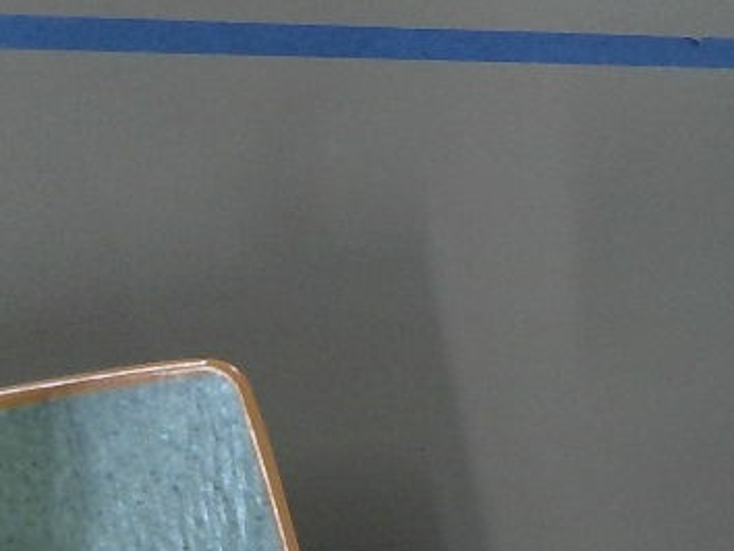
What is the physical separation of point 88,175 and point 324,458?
0.10 meters

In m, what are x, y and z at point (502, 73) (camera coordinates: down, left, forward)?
(-0.063, -0.042, 0.292)

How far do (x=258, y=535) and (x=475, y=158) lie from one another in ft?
0.42

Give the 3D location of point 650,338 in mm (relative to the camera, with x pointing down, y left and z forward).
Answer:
(20, -87, 290)

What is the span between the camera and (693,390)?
0.29 metres

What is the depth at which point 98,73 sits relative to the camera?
28.5cm

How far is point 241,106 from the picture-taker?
11.29 inches

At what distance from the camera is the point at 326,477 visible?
28.2 cm

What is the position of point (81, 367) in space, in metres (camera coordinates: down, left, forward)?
(0.025, 0.079, 0.280)

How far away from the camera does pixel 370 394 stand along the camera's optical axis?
28.4 cm

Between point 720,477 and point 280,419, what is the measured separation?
0.437ft

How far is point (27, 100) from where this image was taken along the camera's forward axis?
283 mm

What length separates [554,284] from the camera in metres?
0.29

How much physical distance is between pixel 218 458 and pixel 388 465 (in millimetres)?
76

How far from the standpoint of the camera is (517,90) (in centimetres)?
29.2

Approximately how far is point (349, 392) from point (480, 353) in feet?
0.13

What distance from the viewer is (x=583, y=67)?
29.4 centimetres

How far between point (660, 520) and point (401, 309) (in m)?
0.10
